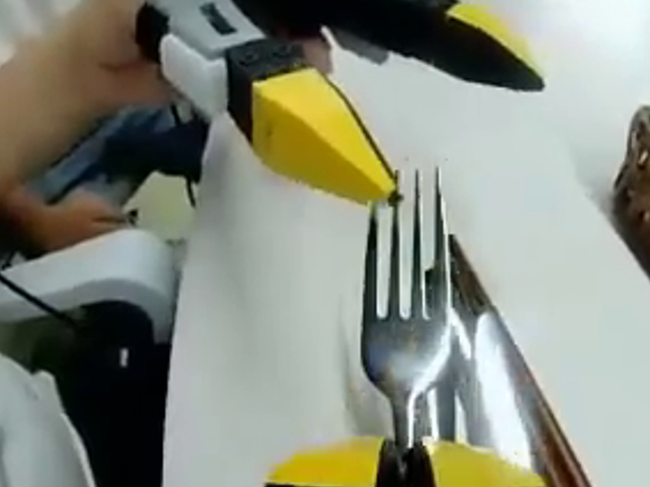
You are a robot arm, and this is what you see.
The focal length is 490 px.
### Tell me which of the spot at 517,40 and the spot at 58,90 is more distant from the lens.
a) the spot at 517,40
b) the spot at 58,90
b)

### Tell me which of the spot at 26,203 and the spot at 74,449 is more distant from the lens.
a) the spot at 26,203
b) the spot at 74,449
a)

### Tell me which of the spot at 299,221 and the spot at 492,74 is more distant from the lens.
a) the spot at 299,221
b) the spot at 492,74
a)

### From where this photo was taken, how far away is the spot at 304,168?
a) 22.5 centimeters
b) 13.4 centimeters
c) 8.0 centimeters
b)

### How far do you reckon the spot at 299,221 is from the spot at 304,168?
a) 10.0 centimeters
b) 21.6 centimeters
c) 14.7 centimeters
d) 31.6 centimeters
a)

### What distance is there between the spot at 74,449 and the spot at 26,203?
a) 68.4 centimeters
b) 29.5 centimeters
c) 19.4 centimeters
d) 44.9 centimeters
d)

